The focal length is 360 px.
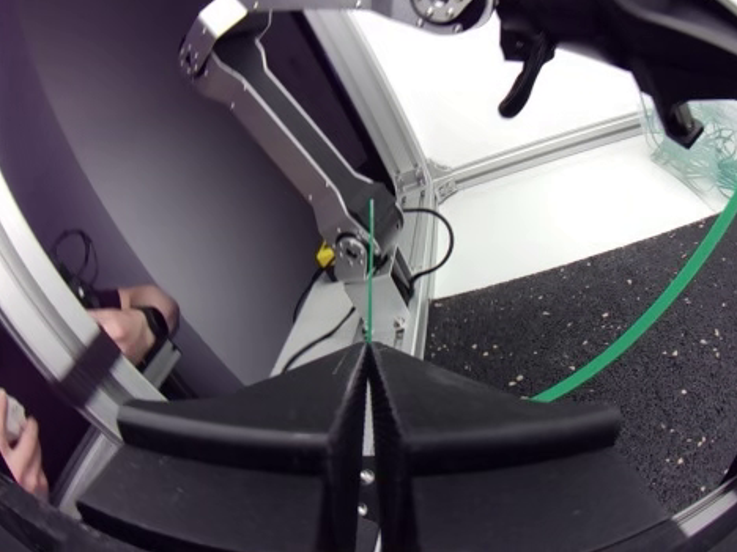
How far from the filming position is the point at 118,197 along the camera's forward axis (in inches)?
40.13

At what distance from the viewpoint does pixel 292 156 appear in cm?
32.0

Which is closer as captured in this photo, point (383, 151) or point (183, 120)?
point (383, 151)

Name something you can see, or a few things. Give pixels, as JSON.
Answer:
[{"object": "transparent bin", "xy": [711, 148]}]

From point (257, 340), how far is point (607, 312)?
1.469 metres

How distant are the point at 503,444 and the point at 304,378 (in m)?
0.044

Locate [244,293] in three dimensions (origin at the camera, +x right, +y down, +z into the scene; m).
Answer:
(-0.550, 0.081, 1.531)

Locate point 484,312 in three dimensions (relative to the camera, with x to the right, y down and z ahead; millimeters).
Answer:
(128, 41, 381)

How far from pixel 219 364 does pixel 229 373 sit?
0.213ft

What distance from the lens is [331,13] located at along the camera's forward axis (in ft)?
1.757

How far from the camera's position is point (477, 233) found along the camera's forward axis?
0.544m

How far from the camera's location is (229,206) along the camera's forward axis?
1.505m

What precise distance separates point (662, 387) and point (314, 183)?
362 mm

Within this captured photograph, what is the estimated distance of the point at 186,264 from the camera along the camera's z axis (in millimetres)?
1273

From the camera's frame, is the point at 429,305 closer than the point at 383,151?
Yes

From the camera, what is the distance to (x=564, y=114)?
1.967 ft

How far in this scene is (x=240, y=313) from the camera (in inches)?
58.27
